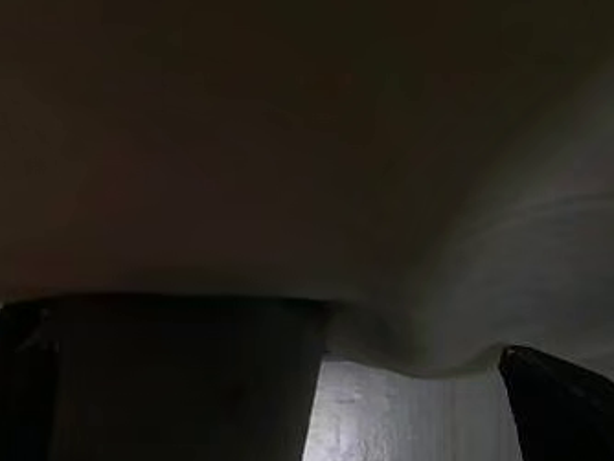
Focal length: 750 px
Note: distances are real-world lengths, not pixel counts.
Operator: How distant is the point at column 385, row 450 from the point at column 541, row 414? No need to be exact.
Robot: Approximately 425 mm
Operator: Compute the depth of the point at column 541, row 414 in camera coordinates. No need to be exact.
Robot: Approximately 100 mm
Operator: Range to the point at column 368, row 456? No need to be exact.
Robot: Approximately 507 mm
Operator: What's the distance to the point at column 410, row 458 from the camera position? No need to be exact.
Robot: Approximately 504 mm
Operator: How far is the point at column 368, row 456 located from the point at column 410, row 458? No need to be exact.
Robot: Approximately 28 mm
